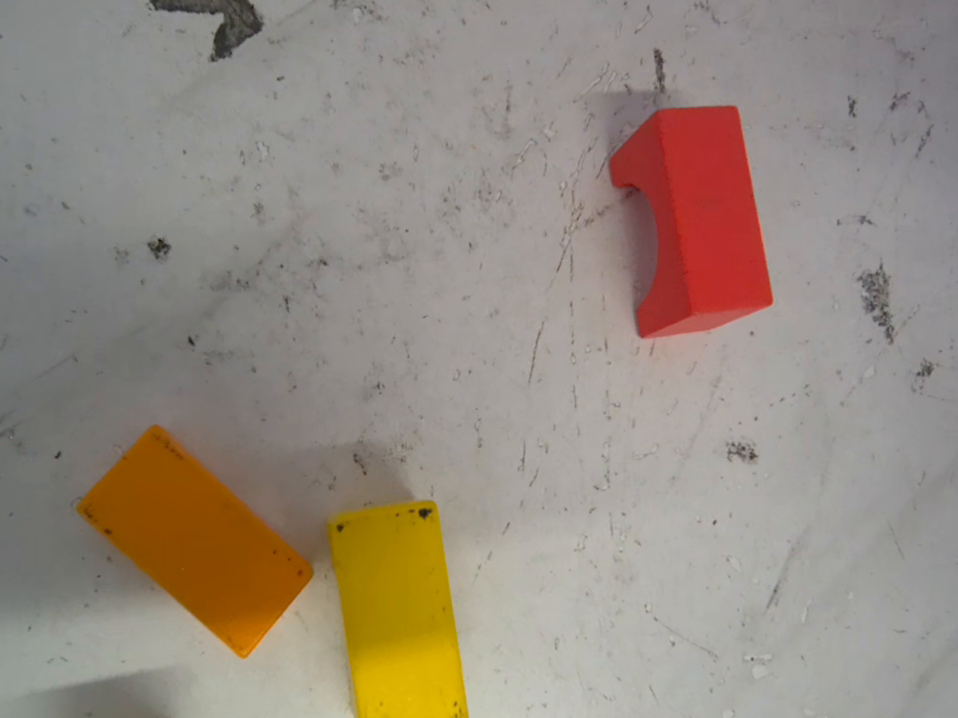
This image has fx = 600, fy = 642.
sensor-to-red arched block near (680, 156) distance	18 centimeters
camera depth of the yellow block near (385, 544)	16 centimeters
length (the orange block near (166, 511))	6 centimeters
